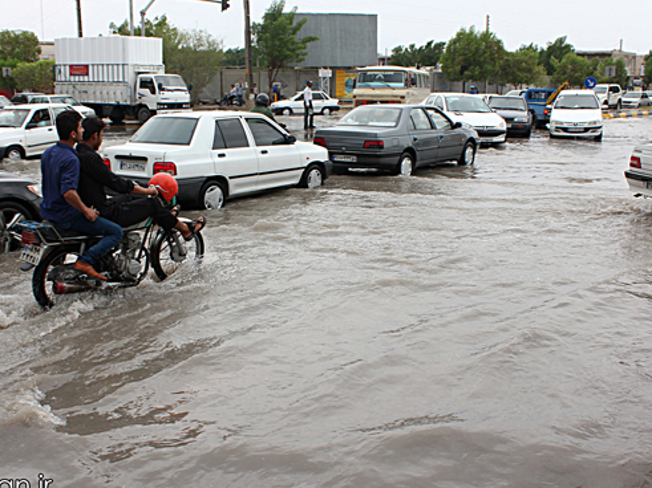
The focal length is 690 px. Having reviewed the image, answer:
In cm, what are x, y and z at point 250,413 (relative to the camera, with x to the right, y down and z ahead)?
(-46, 103, 420)

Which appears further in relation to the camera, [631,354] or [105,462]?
[631,354]

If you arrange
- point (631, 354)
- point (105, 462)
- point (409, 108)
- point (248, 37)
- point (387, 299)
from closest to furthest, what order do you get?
point (105, 462)
point (631, 354)
point (387, 299)
point (409, 108)
point (248, 37)

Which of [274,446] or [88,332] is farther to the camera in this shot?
[88,332]

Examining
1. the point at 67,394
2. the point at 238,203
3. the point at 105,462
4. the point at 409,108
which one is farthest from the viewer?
the point at 409,108

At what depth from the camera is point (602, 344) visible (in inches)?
212

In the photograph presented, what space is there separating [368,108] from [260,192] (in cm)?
418

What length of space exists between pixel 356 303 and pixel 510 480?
115 inches

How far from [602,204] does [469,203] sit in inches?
89.9

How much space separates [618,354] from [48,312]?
4610 mm

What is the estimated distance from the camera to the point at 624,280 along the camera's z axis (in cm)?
718

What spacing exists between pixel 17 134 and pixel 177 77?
16.6 m

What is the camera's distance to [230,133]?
11079mm

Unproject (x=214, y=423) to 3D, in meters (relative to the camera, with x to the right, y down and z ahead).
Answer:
(-0.66, 1.06, 4.06)

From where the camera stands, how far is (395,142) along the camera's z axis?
46.7 feet

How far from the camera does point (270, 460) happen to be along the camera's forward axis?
3680mm

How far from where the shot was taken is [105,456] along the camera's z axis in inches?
145

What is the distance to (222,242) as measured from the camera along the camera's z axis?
28.4 feet

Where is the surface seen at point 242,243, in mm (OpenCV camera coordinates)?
(-1040, -10, 8564)

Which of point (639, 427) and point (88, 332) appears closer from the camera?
point (639, 427)

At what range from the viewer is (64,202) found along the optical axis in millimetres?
5658

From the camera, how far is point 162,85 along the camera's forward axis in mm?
32550

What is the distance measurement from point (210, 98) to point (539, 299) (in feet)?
168
